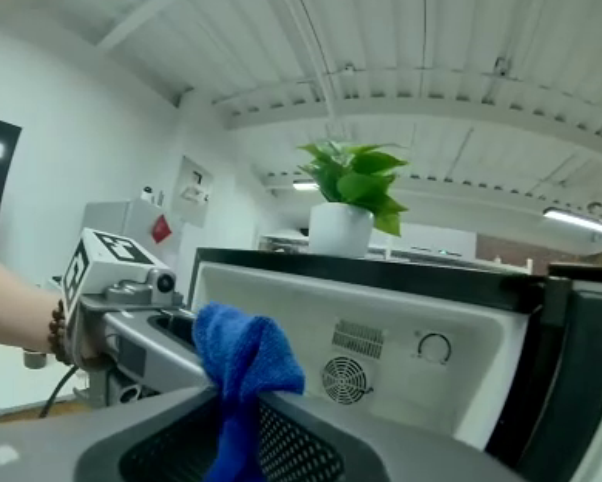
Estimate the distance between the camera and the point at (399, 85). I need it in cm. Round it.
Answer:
187 cm
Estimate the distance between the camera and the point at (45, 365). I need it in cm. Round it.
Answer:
39 cm
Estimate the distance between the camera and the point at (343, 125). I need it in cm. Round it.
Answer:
257 cm
